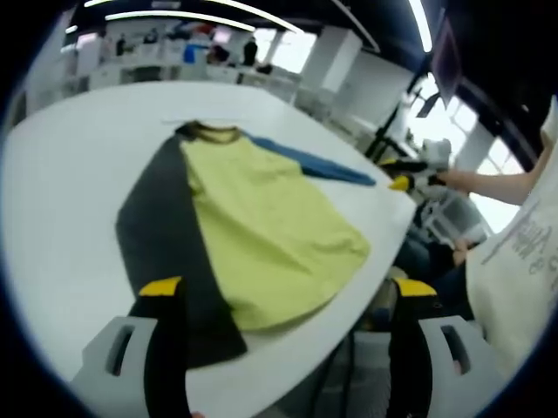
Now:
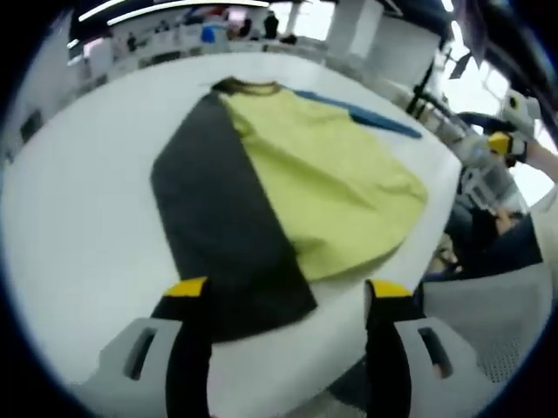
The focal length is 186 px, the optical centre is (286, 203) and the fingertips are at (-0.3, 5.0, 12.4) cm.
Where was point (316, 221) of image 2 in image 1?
[250, 284]
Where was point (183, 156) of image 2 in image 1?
[142, 209]
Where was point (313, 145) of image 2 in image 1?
[258, 204]
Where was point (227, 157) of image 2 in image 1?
[179, 215]
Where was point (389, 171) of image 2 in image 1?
[329, 228]
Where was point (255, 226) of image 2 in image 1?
[199, 285]
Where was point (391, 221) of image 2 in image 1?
[323, 280]
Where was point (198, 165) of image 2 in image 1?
[155, 221]
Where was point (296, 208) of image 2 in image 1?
[234, 273]
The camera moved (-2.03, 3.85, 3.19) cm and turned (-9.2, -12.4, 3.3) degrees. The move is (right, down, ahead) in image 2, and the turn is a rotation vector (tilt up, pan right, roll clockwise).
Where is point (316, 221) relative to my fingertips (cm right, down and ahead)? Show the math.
Same point in image 1: (250, 284)
Lens distortion: too large to triangulate
Depth ≈ 16.1 cm
Right of the camera = (x − centre x) × depth ÷ focal length = (316 − 286) × 16.1 ÷ 186 = 2.6 cm
Down from the camera = (y − centre y) × depth ÷ focal length = (221 − 203) × 16.1 ÷ 186 = 1.6 cm
From the fingertips = (right, down, depth) − fingertips = (2.6, 1.6, 16.1) − (-0.3, 5.0, 12.4) = (2.9, -3.4, 3.7) cm
Would the fingertips close on that exact spot? no
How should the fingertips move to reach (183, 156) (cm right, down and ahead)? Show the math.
Same point in image 1: (142, 209)
Lens distortion: too large to triangulate
Depth ≈ 18.5 cm
Right of the camera ≈ -11.8 cm
Down from the camera ≈ -5.4 cm
From the fingertips = (right, down, depth) − fingertips = (-11.8, -5.4, 18.5) − (-0.3, 5.0, 12.4) = (-11.5, -10.4, 6.1) cm
Would the fingertips close on that exact spot? no
